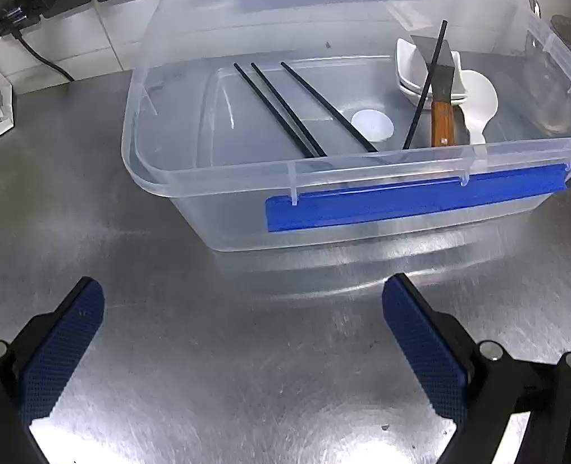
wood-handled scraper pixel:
(442, 110)
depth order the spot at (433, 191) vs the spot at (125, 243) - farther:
spot at (125, 243)
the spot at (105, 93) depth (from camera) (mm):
402
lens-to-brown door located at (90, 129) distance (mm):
No brown door in this image.
